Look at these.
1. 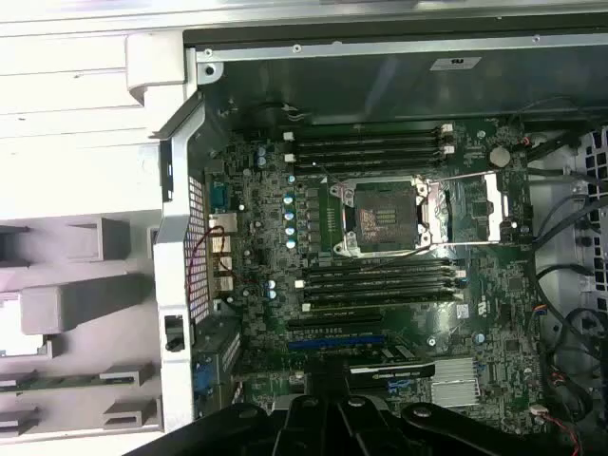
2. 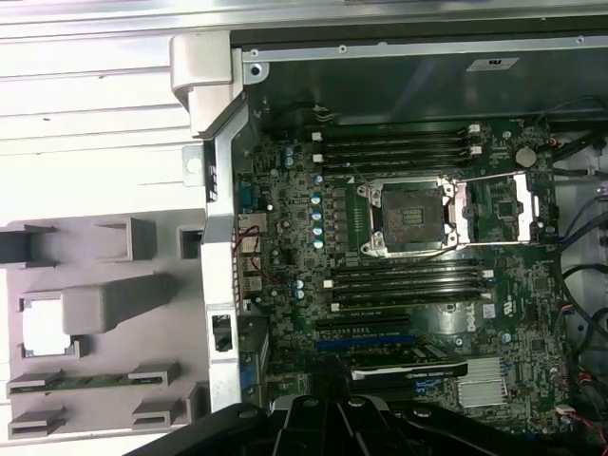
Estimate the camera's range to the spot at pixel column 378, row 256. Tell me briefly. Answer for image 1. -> Around 35.8 centimeters.
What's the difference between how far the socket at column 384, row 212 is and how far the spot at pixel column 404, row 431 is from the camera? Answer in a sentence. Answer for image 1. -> Depth difference is 24.9 centimeters.
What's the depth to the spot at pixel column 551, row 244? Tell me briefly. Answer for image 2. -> Depth: 36.3 centimeters.
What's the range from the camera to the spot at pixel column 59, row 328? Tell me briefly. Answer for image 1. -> 22.7 centimeters, roughly.
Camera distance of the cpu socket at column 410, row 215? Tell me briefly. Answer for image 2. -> Maybe 36.0 centimeters.
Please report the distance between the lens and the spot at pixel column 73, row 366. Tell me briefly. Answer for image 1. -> About 36.0 centimeters.
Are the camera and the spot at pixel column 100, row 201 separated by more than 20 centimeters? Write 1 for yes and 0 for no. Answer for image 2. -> 1
